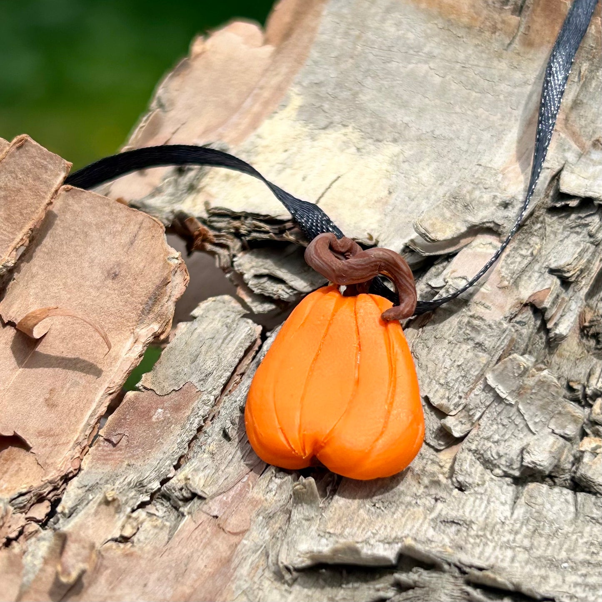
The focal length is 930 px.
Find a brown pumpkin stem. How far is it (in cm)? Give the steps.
Position in the image: (363, 270)
Endpoints: (310, 243), (416, 296)
Size in the image = sqrt((416 - 310)**2 + (296 - 243)**2) = 119 px
Real size ~ 1.5 cm
Distance = focal length * real size / size in the image = 930 * 1.5 / 119 = 11.7 cm
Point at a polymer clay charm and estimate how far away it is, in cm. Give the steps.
Position in the image: (340, 373)
Endpoints: (326, 466), (360, 248)
Size in the image = sqrt((360 - 326)**2 + (466 - 248)**2) = 221 px
Real size ~ 2.7 cm
Distance = focal length * real size / size in the image = 930 * 2.7 / 221 = 11.4 cm
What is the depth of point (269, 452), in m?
0.112
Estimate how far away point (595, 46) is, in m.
0.141
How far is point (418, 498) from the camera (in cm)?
11.1
